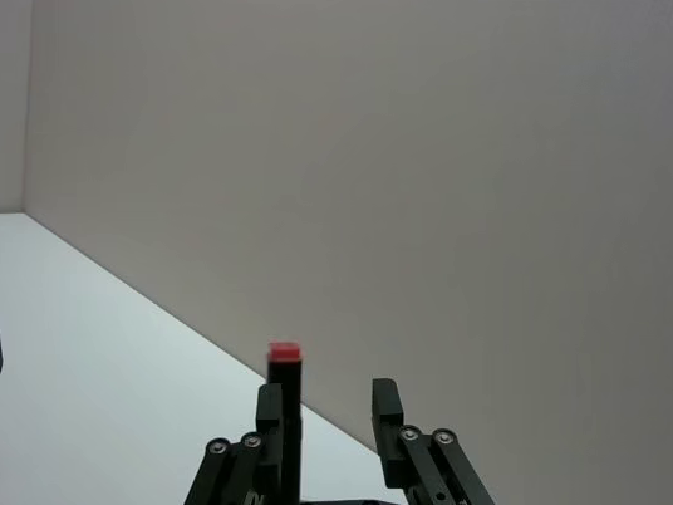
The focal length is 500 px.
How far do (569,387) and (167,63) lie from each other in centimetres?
48.1

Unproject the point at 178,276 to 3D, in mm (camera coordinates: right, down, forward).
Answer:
(-180, 28, 558)

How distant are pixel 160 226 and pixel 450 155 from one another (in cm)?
34.6

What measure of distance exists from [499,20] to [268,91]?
0.690 feet

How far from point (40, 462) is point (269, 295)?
0.24 meters

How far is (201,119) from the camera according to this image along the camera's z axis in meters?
0.50

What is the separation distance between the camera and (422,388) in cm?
41.6

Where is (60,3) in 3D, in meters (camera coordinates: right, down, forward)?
(-0.346, -0.313, 0.601)

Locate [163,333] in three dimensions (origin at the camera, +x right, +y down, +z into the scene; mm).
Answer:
(-185, 87, 520)

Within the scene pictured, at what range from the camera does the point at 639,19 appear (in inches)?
11.78

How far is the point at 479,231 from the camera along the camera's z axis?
1.220ft

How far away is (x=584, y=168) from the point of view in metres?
0.33

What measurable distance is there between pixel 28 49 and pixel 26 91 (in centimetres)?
5.5

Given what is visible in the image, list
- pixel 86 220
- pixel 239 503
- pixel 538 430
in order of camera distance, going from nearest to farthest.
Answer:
pixel 239 503 < pixel 538 430 < pixel 86 220

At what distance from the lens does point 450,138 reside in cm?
37.4

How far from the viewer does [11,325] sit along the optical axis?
0.46 meters

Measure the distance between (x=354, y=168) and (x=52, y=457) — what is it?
31.9 centimetres

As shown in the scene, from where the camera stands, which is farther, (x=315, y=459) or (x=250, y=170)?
(x=250, y=170)

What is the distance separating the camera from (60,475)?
0.33 metres

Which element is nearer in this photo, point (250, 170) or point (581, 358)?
point (581, 358)

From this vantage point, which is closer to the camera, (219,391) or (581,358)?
(581,358)

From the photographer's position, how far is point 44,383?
1.328ft

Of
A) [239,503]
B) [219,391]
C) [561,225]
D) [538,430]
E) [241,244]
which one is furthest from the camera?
[241,244]
